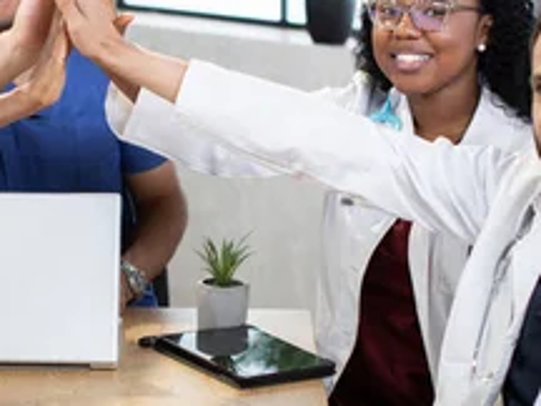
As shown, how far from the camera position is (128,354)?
9.21 ft

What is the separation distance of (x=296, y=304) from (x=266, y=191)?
32 centimetres

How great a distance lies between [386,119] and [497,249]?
56 centimetres

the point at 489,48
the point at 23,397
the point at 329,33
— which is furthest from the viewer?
the point at 329,33

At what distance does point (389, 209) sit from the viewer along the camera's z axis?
109 inches

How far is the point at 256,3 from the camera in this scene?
18.4ft

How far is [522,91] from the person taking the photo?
308cm

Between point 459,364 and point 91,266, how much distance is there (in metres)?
0.54

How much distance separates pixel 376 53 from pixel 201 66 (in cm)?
36

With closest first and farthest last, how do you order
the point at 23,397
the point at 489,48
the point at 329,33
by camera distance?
the point at 23,397 → the point at 489,48 → the point at 329,33

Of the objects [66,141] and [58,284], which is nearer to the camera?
[58,284]

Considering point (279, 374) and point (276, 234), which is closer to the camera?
point (279, 374)

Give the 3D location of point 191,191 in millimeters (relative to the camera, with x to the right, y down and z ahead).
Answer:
(-228, -32, 5389)

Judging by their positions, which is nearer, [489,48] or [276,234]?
[489,48]

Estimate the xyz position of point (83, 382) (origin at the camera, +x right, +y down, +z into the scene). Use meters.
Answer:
(-0.27, 0.26, 2.67)

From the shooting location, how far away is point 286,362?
2.74 m

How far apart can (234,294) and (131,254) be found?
1.58 feet

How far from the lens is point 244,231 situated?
17.2 ft

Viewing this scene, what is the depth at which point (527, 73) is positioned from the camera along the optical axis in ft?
10.1

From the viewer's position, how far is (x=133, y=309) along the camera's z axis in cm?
309

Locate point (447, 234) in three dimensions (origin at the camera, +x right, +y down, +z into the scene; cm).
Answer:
(27, 5, 286)

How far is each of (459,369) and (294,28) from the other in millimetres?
2981

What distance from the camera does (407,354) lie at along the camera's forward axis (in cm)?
300
